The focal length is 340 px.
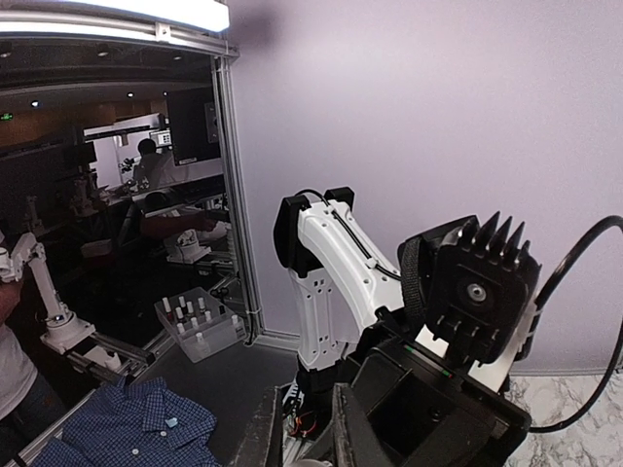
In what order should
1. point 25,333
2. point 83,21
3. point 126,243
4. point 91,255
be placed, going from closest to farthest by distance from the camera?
point 83,21 < point 25,333 < point 91,255 < point 126,243

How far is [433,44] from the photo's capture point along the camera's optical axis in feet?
1.759

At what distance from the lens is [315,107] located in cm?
65.9

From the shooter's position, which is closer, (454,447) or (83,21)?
(454,447)

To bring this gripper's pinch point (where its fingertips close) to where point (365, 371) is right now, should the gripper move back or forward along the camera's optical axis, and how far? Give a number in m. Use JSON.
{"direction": "forward", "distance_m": 0.050}

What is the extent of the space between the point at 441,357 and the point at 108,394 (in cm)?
74.5

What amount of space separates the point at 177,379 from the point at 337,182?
0.597 meters

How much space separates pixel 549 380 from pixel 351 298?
0.622 metres

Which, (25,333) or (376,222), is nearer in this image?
(376,222)

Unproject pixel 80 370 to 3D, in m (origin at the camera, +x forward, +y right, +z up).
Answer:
(0.742, -0.624, -0.391)

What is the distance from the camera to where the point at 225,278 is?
126.7cm

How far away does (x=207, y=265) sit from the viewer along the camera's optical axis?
1.366 meters

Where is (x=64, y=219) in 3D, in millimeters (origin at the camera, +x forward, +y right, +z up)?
(2551, -2189, 104)

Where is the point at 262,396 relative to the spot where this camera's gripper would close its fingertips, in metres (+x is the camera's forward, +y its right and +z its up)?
(0.574, -0.090, -0.309)

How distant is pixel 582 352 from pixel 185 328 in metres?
1.038

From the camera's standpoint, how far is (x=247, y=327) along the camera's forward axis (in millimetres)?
884

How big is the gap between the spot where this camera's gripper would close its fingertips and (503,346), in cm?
7.5

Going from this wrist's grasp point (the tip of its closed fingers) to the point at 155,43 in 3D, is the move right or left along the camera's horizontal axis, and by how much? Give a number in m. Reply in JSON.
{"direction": "left", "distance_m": 0.243}

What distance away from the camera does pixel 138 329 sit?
2245 millimetres

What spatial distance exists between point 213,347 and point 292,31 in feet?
2.551

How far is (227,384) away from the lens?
0.705m

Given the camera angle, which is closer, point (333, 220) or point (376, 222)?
point (333, 220)

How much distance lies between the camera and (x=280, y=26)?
623 millimetres

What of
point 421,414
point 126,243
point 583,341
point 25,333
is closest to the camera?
point 421,414

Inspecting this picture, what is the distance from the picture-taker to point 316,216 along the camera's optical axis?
0.393 metres

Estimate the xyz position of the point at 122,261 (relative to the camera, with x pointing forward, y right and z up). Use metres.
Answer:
(2.945, -1.763, -0.298)

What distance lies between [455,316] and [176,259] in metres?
1.412
